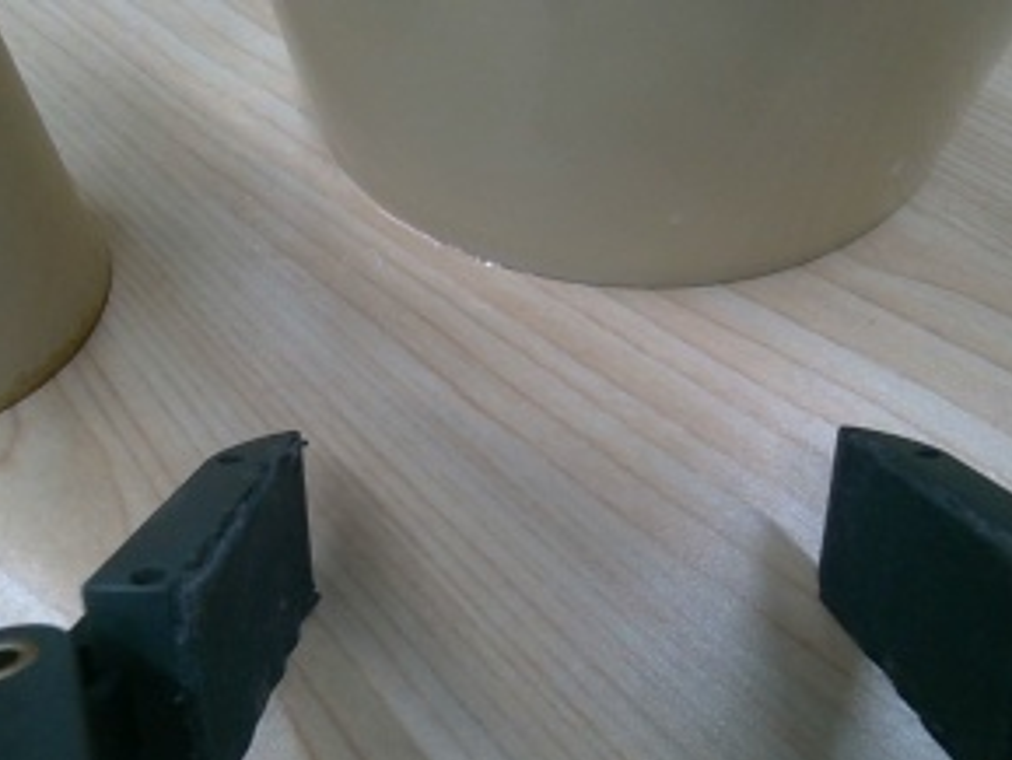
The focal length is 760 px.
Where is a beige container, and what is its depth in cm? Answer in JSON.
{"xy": [621, 141], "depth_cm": 10.6}
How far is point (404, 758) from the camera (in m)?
0.09
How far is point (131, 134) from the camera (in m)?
0.15
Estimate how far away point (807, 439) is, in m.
0.12
